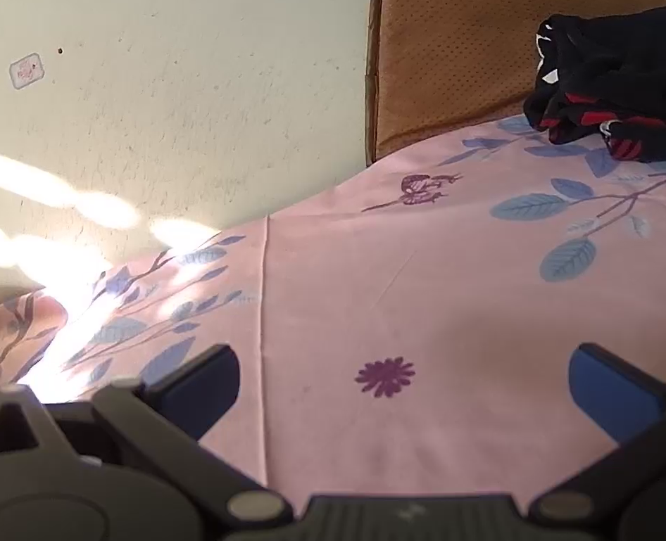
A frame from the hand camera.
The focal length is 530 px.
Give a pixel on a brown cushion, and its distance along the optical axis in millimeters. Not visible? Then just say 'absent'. (469, 24), 414 mm
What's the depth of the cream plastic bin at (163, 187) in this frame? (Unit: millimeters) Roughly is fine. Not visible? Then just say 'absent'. absent
